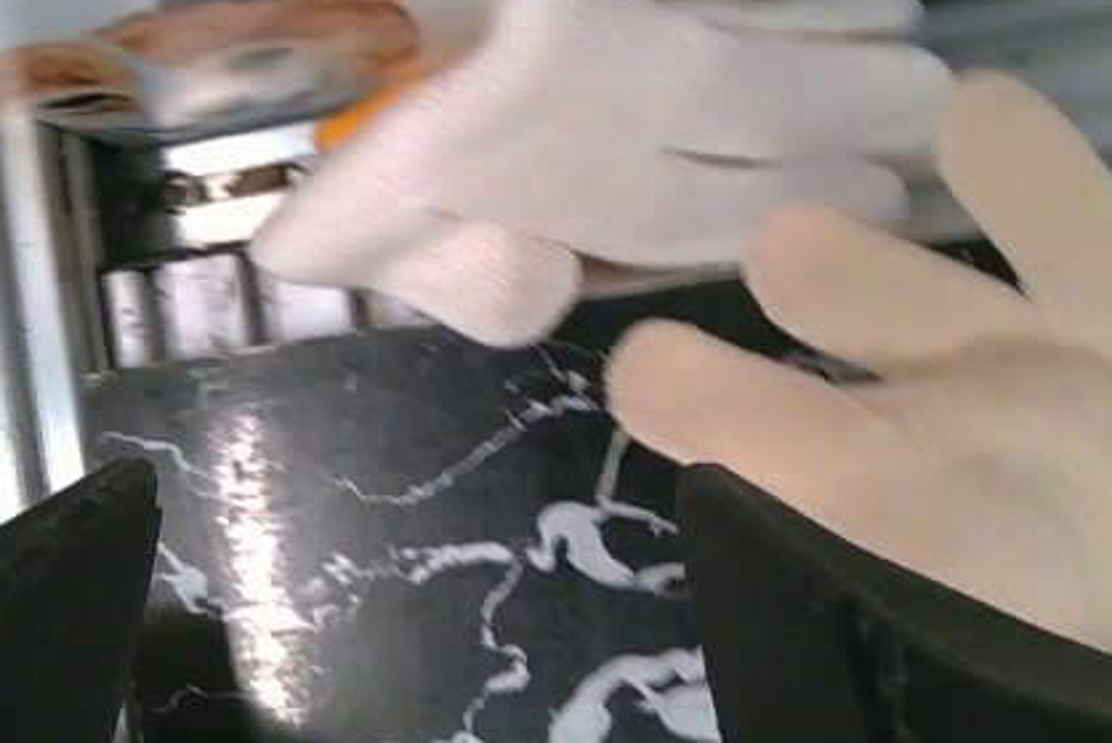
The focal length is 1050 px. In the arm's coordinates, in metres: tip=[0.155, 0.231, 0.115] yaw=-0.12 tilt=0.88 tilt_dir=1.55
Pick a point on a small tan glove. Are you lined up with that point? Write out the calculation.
Small tan glove: pixel (1065, 446)
Where the gripper would land if lowered straight down: (475, 435)
Offset right in the image ≈ 0.128 m
Offset up in the image ≈ -0.001 m
Image right, in the arm's axes = (cos(yaw), sin(yaw)) = (cos(-0.12), sin(-0.12)) = (0.993, -0.120)
Image up, in the arm's axes = (-sin(yaw), cos(yaw)) = (0.120, 0.993)
Move = offset right × image right + offset up × image up = 0.128 × (0.993, -0.120) + (-0.001) × (0.120, 0.993) = (0.127, -0.016) m
Goal = tip + move = (0.155, 0.231) + (0.127, -0.016) = (0.282, 0.215) m
Length of the move = √(0.127² + (-0.016)²) = 0.128 m
Lined up (within 0.02 m)? 0.128 ≥ 0.02, so no
